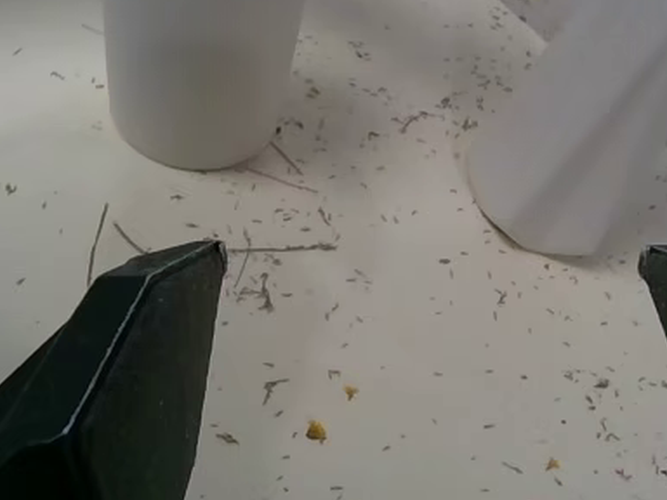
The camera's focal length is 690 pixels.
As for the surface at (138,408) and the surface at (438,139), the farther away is the surface at (438,139).
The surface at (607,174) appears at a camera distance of 11 inches.
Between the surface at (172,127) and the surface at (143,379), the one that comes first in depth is the surface at (143,379).
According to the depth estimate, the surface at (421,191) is 13 inches from the camera.
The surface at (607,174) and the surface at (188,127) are 7 inches apart.
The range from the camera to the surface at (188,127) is 11 inches.
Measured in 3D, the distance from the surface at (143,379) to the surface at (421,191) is 10 inches.
